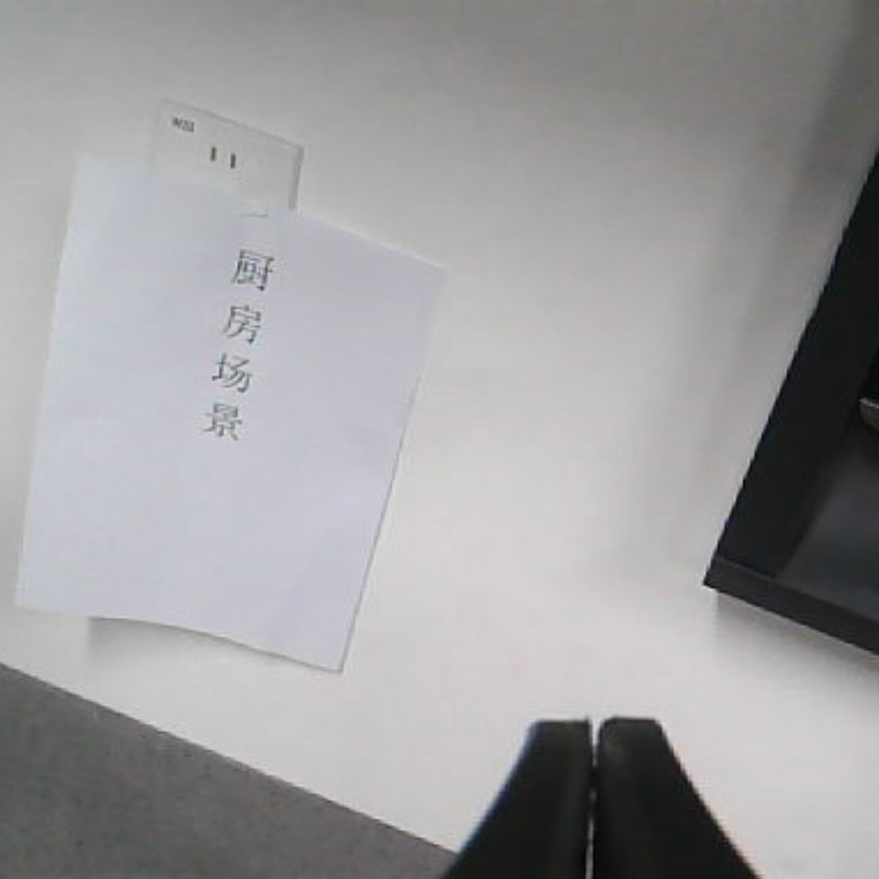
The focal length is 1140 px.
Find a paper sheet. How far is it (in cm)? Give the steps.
Pixel: (238, 351)
Endpoints: (47, 381), (398, 453)
Apparent size = √((398 − 47)² + (453 − 381)²) = 358 px
Real size ≈ 20.6 cm
Distance = focal length × real size / apparent size = 1140 × 20.6 / 358 = 65.6 cm
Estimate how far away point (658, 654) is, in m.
0.716
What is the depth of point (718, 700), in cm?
71.6
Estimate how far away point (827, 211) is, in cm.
59.9
